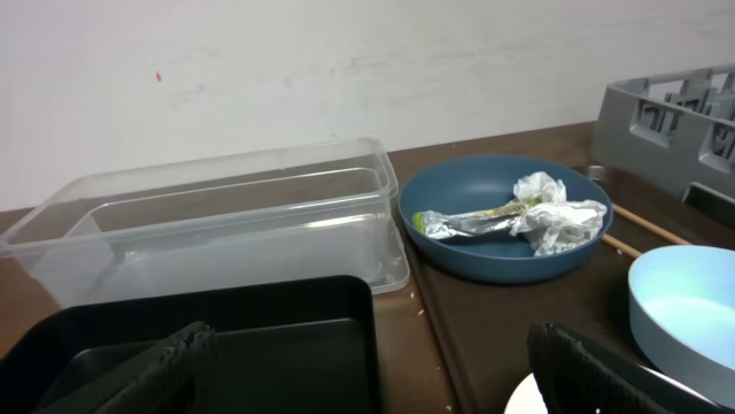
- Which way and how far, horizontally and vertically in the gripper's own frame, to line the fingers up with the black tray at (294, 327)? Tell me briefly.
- The gripper should go 6.4 cm left and 15.9 cm down.
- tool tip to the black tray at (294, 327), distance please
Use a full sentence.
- The black tray at (294, 327) is located 24.2 cm from the end effector's fingertips.
